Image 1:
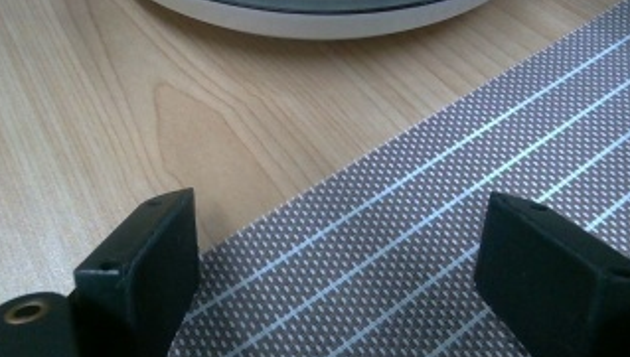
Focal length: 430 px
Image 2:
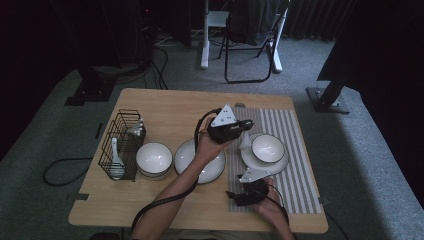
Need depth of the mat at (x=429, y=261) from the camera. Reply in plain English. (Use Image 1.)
That's 10.7 centimeters.

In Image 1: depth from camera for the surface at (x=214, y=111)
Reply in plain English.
Its depth is about 13.1 centimeters.

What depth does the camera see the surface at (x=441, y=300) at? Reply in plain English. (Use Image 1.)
Looks like 10.2 centimeters.

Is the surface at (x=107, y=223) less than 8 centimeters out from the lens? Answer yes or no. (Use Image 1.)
no

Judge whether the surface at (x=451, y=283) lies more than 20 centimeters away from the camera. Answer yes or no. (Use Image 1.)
no

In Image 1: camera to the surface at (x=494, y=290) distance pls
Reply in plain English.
9.2 centimeters or so.

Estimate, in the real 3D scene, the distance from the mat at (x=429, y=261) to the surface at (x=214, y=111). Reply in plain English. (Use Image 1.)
Close to 7.6 centimeters.

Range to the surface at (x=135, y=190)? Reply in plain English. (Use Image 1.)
About 11.5 centimeters.

